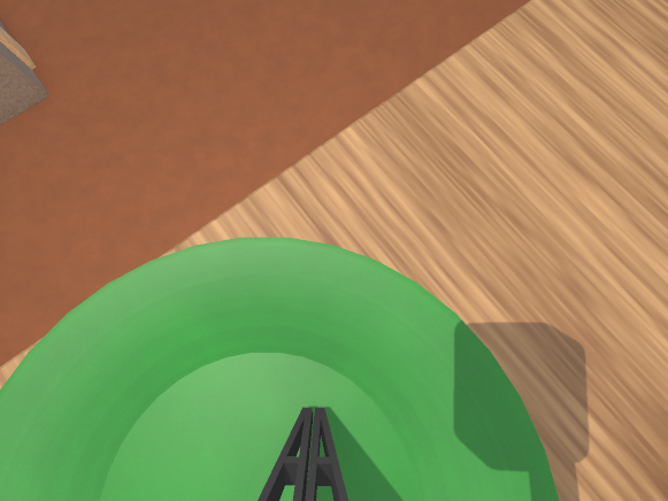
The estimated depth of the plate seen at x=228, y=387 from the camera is 15.1 cm.
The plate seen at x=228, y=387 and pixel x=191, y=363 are 1.8 cm apart.
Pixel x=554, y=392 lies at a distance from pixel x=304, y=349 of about 10.5 cm.
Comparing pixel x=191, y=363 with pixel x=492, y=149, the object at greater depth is pixel x=492, y=149.
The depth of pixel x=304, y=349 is 15.3 cm.
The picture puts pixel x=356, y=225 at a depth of 17.1 cm.
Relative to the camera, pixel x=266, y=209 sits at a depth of 17.5 cm.
